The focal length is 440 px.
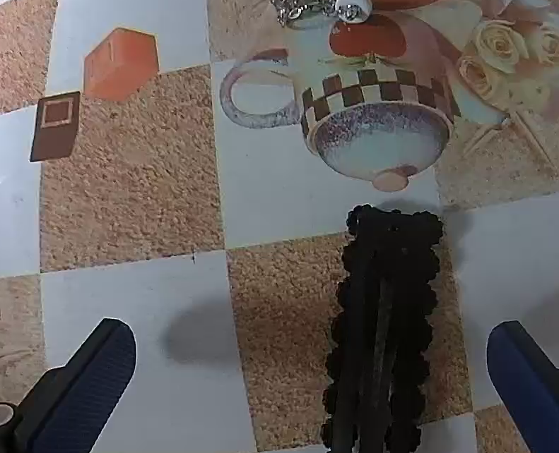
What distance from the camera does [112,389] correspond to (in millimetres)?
100

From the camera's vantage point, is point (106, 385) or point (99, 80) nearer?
point (106, 385)

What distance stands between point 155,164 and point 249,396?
7.7 centimetres

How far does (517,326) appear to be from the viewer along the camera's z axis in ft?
0.331

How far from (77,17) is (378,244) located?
0.477 ft

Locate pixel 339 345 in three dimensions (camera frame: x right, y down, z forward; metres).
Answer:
(0.016, 0.033, 0.117)

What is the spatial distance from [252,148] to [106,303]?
6.7cm

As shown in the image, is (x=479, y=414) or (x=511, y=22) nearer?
(x=479, y=414)

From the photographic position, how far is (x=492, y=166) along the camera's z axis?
0.416 feet

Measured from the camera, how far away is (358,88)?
134 millimetres

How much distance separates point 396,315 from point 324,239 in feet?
0.100

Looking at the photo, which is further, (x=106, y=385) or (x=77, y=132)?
(x=77, y=132)

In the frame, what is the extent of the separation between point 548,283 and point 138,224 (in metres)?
0.131

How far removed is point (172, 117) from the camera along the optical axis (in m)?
0.137

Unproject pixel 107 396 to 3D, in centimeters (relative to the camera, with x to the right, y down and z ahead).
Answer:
(-4.3, 4.3, 9.7)

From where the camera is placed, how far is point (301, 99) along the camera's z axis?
0.442 ft

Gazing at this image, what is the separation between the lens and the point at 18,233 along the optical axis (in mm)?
135

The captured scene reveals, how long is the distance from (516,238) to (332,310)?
0.062 meters

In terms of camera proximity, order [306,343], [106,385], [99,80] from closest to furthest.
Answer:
[106,385]
[306,343]
[99,80]

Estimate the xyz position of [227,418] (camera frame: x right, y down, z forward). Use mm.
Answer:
(-16, 57, 120)

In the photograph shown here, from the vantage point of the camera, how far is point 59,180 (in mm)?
137

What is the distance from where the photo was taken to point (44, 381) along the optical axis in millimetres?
82

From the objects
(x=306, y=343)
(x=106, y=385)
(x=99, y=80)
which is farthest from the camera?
(x=99, y=80)
